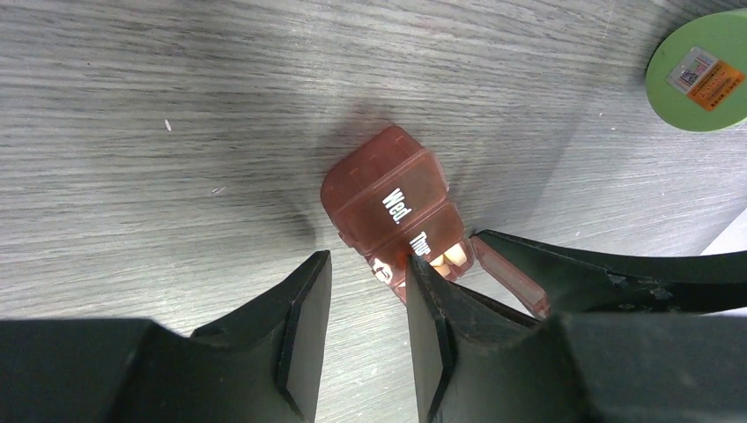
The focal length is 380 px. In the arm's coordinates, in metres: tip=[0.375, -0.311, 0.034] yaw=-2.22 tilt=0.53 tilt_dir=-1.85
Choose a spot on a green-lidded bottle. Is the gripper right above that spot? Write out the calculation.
Green-lidded bottle: at (700, 70)
Going straight down, the gripper lands at: (365, 259)
Gap right in the picture: about 0.162 m
Gap up in the picture: about 0.051 m
Picture right, in the arm's axes = (cos(yaw), sin(yaw)) = (cos(-2.22), sin(-2.22)) = (-0.605, -0.797)
Picture up, in the arm's axes = (-sin(yaw), cos(yaw)) = (0.797, -0.605)
Move = gap right * picture right + gap up * picture up = 0.162 * (-0.605, -0.797) + 0.051 * (0.797, -0.605) = (-0.057, -0.160) m
New position = tip + move = (0.375, -0.311) + (-0.057, -0.160) = (0.318, -0.471) m
Distance to move = sqrt((-0.057)^2 + (-0.160)^2) = 0.170 m
Lined up (within 0.02 m)? 0.170 >= 0.02, so no
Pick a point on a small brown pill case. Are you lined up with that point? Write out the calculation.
Small brown pill case: at (392, 207)
Going straight down, the gripper lands at: (365, 259)
Gap right in the picture: about 0.005 m
Gap up in the picture: about 0.029 m
Picture right, in the arm's axes = (cos(yaw), sin(yaw)) = (cos(-2.22), sin(-2.22)) = (-0.605, -0.797)
Picture up, in the arm's axes = (-sin(yaw), cos(yaw)) = (0.797, -0.605)
Move = gap right * picture right + gap up * picture up = 0.005 * (-0.605, -0.797) + 0.029 * (0.797, -0.605) = (0.020, -0.022) m
New position = tip + move = (0.375, -0.311) + (0.020, -0.022) = (0.395, -0.333) m
Distance to move = sqrt(0.020^2 + (-0.022)^2) = 0.030 m
Lined up (within 0.02 m)? 0.030 >= 0.02, so no
